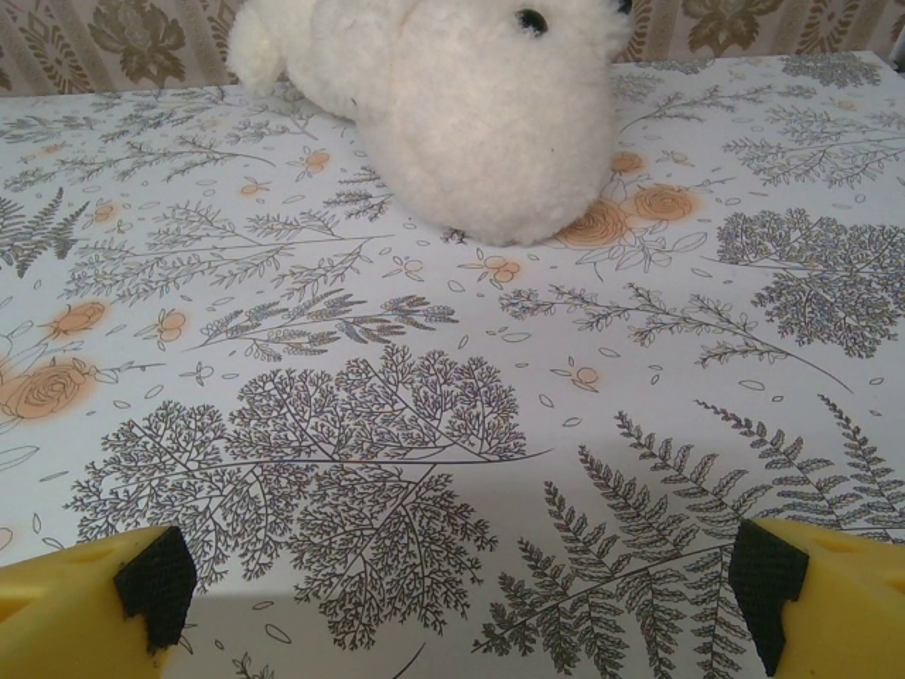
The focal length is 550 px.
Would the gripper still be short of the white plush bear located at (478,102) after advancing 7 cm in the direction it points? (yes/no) Yes.
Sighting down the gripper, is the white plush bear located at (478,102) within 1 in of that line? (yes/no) No.
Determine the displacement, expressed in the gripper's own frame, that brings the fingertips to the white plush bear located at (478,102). Right 0.8 cm, up 6.5 cm, forward 14.5 cm.
